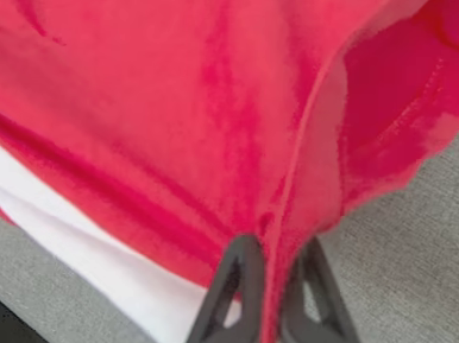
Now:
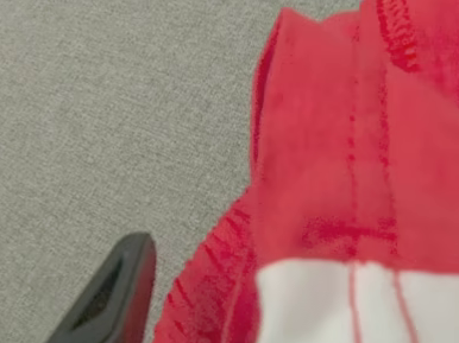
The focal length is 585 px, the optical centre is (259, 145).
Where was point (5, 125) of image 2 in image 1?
out of view
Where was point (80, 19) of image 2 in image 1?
out of view
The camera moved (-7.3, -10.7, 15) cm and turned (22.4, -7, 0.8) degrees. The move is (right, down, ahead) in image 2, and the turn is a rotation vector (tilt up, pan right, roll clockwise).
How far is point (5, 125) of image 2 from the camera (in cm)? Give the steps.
Match in image 1: out of view, so can't triangulate
Depth by eye ≈ 28.5 cm
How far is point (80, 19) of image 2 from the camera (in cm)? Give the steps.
Match in image 1: out of view, so can't triangulate
Depth by eye ≈ 31.2 cm
